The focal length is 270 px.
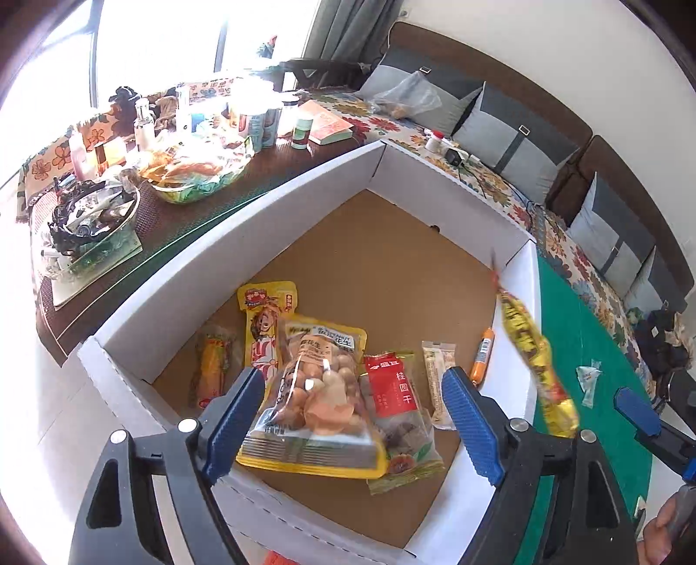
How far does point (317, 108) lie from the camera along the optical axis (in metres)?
0.714

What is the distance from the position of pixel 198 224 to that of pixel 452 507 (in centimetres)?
53.6

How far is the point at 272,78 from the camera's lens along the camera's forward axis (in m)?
0.934

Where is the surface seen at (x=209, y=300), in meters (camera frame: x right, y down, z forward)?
(-0.134, 0.002, 0.227)

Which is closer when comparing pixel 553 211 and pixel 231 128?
pixel 231 128

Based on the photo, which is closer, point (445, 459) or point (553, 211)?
point (445, 459)

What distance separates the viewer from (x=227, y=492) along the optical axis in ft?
0.324

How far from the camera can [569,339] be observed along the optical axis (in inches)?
16.53

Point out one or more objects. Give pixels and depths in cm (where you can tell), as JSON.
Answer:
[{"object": "white box", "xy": [279, 209], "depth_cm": 24.7}, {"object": "peanut bag", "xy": [316, 404]}]

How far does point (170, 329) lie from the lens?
0.188 m

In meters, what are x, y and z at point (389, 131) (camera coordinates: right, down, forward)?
(0.155, -0.679, 0.923)

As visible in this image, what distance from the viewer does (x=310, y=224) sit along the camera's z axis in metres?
0.348

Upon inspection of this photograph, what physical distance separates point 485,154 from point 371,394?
1290 mm

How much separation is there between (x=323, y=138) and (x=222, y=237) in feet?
2.056

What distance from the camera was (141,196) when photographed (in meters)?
0.393

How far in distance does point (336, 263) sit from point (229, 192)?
0.309 m

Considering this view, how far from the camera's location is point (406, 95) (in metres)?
1.000

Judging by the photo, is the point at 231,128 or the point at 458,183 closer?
the point at 458,183
